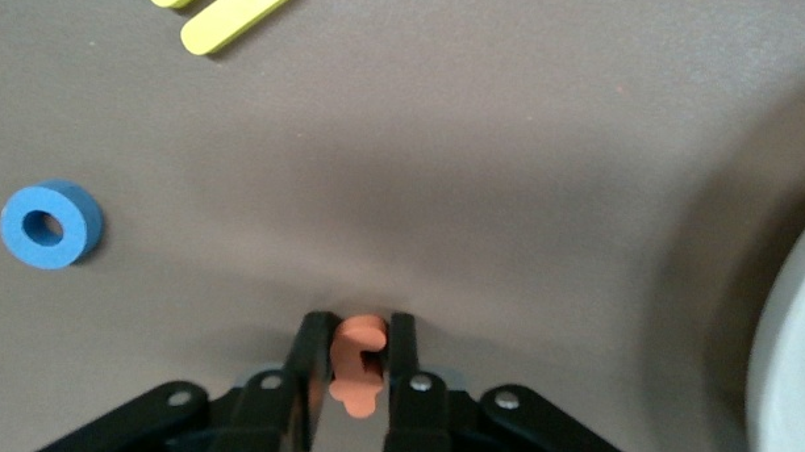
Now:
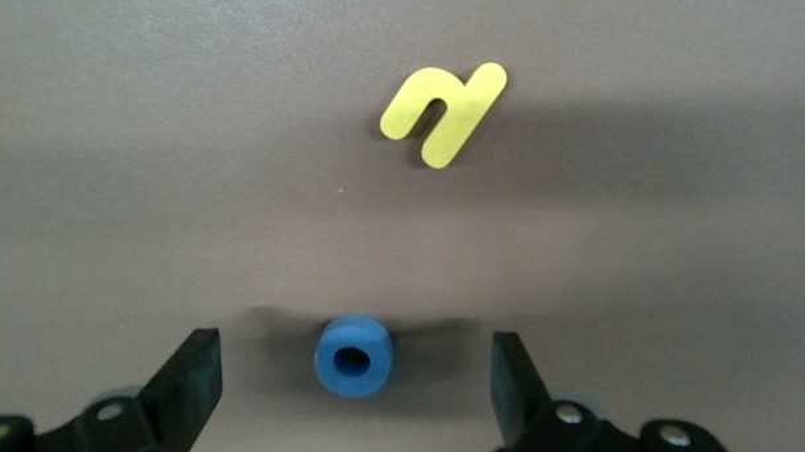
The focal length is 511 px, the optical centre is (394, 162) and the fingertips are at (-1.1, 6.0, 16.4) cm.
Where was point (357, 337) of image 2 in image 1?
[57, 204]
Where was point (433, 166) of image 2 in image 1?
[190, 50]
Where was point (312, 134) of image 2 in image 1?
out of view
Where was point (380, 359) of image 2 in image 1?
[76, 234]
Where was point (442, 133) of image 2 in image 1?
[209, 18]
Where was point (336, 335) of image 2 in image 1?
[33, 195]
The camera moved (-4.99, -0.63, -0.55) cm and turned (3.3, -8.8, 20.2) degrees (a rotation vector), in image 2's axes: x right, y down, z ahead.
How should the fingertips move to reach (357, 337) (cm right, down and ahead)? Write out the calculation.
Match in image 1: (57, 204)
Lens distortion: small
Corrected for the turn = (57, 204) rotated by (-3.3, 8.8, -20.2) degrees = (192, 322)
Shift in x = 192 - 357 = -165 px
Pixels from centre = 192 - 394 = -202 px
Depth = (focal length * move right - pixels from centre * move ahead) / shift = (511 * (-4.99) - (-202) * (-0.55)) / (-165) = (-2549.89 - 111.1) / (-165) = -2660.99 / (-165) = 16.1 cm
Right of the camera = (x - centre x) * depth / focal length = (357 - 394) * 16.1 / 511 = -1.2 cm
Down from the camera = (y - centre y) * depth / focal length = (337 - 162) * 16.1 / 511 = 5.5 cm
Offset = (right, down, depth) - fingertips = (-1.2, 5.5, 16.1) - (-1.1, 6.0, 16.4) = (-0.1, -0.5, -0.3) cm
Between the fingers? yes
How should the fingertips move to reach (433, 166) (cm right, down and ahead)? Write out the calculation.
Match in image 1: (190, 50)
Lens distortion: small
Corrected for the turn = (190, 50) rotated by (-3.3, 8.8, -20.2) degrees = (257, 144)
Shift in x = 257 - 433 = -176 px
Pixels from centre = 257 - 394 = -137 px
Depth = (focal length * move right - pixels from centre * move ahead) / shift = (511 * (-4.99) - (-137) * (-0.55)) / (-176) = (-2549.89 - 75.35) / (-176) = -2625.24 / (-176) = 14.9 cm
Right of the camera = (x - centre x) * depth / focal length = (433 - 394) * 14.9 / 511 = 1.1 cm
Down from the camera = (y - centre y) * depth / focal length = (166 - 162) * 14.9 / 511 = 0.1 cm
Offset = (right, down, depth) - fingertips = (1.1, 0.1, 14.9) - (-1.1, 6.0, 16.4) = (2.2, -5.9, -1.5) cm
Between the fingers? no
